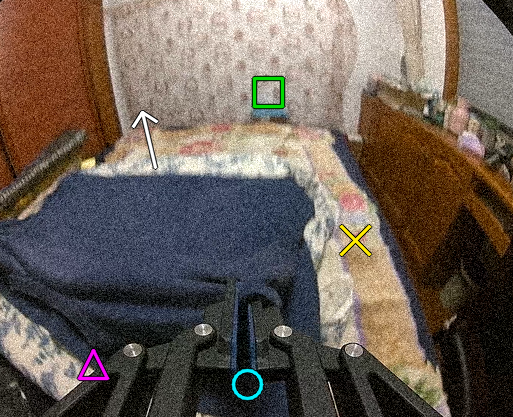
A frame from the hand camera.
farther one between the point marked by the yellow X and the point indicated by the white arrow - the point indicated by the white arrow
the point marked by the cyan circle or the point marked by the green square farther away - the point marked by the green square
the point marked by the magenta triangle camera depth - 12.7 cm
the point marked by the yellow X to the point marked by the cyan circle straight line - 57.8 cm
